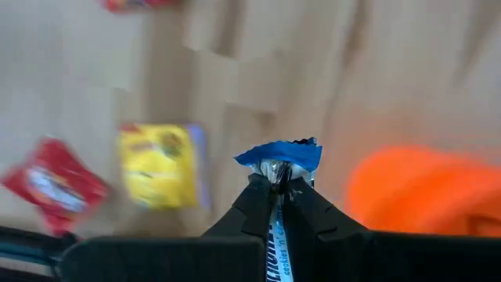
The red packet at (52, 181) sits 0.251 m from the camera.
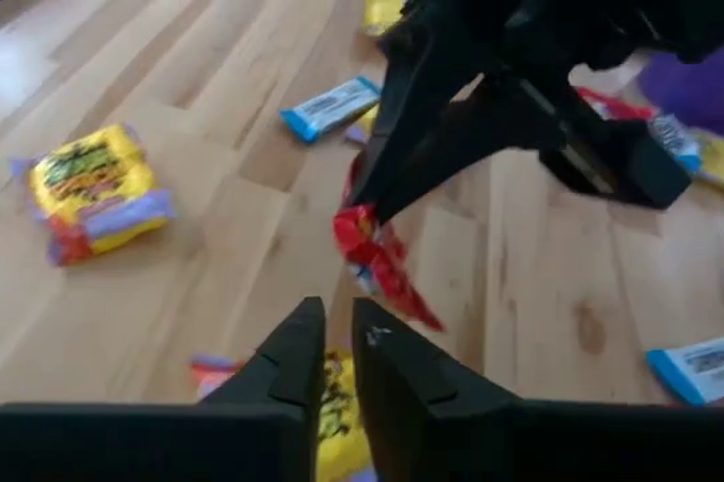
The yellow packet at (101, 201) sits 0.228 m from the camera.
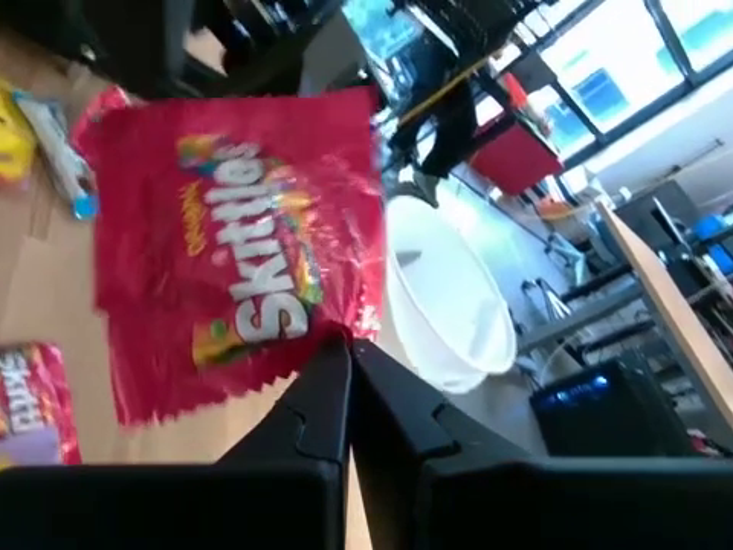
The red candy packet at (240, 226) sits 0.118 m from the camera.
